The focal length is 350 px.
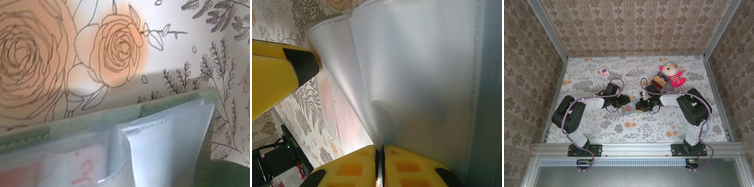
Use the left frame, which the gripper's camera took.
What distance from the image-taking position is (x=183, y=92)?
0.556ft

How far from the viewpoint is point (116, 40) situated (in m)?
0.13

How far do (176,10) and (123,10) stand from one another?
34mm

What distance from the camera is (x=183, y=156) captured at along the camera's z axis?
0.563ft

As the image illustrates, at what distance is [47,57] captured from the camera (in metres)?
0.10

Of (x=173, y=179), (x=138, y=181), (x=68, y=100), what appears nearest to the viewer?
(x=68, y=100)

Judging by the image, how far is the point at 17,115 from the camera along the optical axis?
9.9 centimetres

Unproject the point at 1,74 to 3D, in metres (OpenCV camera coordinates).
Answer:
(-0.034, -0.005, 0.093)

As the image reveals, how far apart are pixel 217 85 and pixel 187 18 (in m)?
0.05

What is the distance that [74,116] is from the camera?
4.63 inches

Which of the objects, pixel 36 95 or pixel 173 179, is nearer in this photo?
pixel 36 95

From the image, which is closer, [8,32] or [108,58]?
[8,32]

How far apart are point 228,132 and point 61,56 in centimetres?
13.8

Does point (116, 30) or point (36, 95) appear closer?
point (36, 95)

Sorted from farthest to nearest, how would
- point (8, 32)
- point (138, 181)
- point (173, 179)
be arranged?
point (173, 179) → point (138, 181) → point (8, 32)

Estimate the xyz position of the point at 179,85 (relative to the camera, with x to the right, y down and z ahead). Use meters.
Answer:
(0.024, -0.003, 0.166)

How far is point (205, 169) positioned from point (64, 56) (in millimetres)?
116

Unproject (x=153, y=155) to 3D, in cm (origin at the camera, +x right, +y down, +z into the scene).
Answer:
(1.2, 2.6, 15.0)

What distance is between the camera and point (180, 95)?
0.17 m

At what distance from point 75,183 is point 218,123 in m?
0.11

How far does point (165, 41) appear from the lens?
0.497 feet

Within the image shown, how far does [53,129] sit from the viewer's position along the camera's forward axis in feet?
0.36

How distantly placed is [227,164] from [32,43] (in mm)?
129
